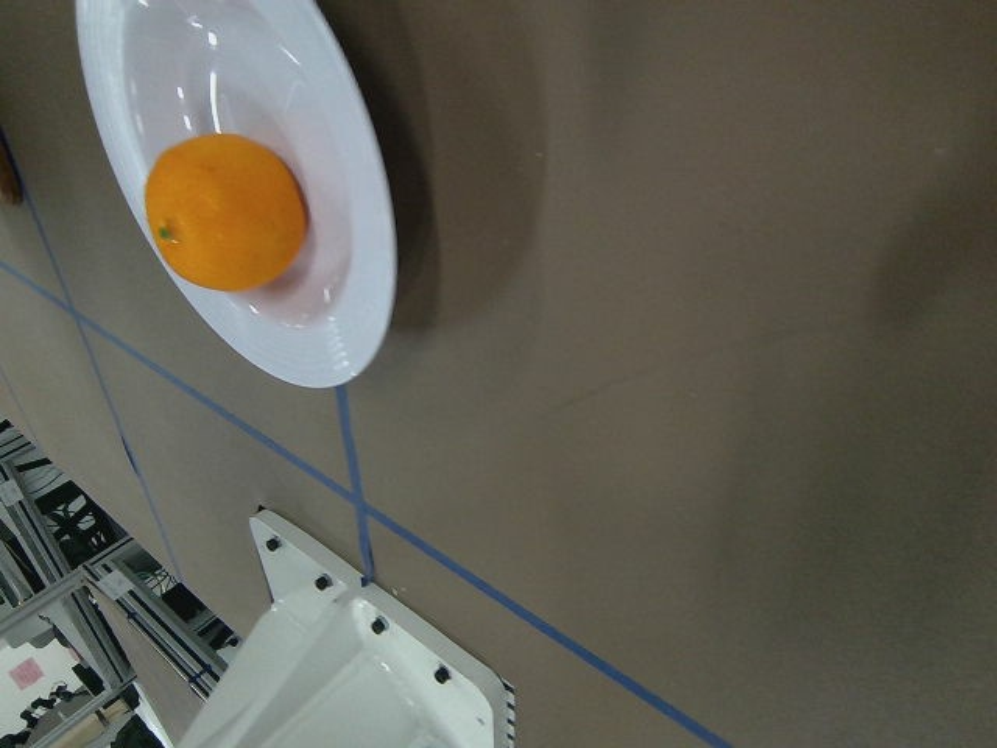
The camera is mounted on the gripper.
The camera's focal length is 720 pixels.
If this image were projected onto a see-through screen, is the orange at pixel (x=226, y=217) on the right or left for viewers on the projector's side? Format: JSON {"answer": "left"}
Placing a thin print of this photo face down on a lightbox and looking down through the paper, which side would the plate at pixel (x=178, y=70) appear on: left or right? Format: JSON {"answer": "right"}
